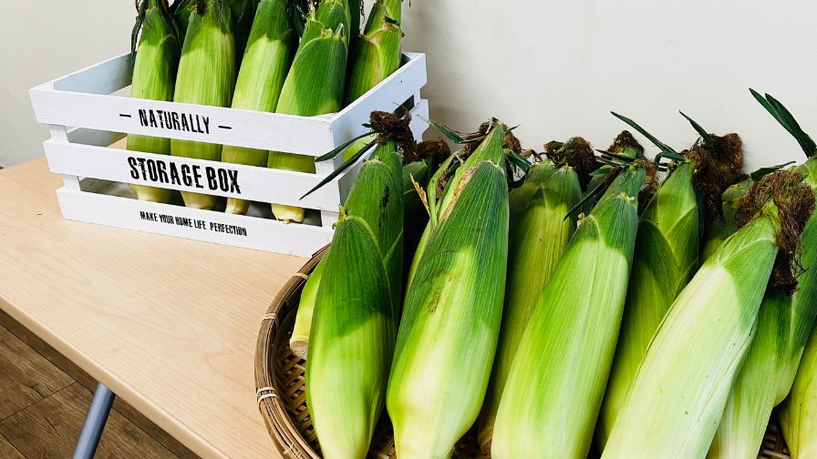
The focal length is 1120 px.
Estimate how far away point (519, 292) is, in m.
0.877
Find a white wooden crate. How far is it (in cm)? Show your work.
Pixel: (118, 168)
Endpoints: (46, 154), (418, 137)
Span in the image = √((418 − 46)² + (154 − 137)²) = 372 px
Real span ≈ 36.3 cm
Distance = focal length × real span / span in the image = 1120 × 36.3 / 372 = 109.3 cm
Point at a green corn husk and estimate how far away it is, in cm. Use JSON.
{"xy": [775, 331], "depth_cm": 81.6}
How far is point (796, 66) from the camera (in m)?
1.001
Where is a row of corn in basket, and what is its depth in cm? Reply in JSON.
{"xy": [594, 321], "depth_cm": 80.3}
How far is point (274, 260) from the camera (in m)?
1.092
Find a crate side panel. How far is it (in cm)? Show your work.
Pixel: (195, 174)
Endpoints: (46, 154), (338, 193)
Span in the image = √((338 − 46)² + (193 − 154)²) = 295 px
Real span ≈ 28.4 cm
Distance = focal length × real span / span in the image = 1120 × 28.4 / 295 = 107.8 cm
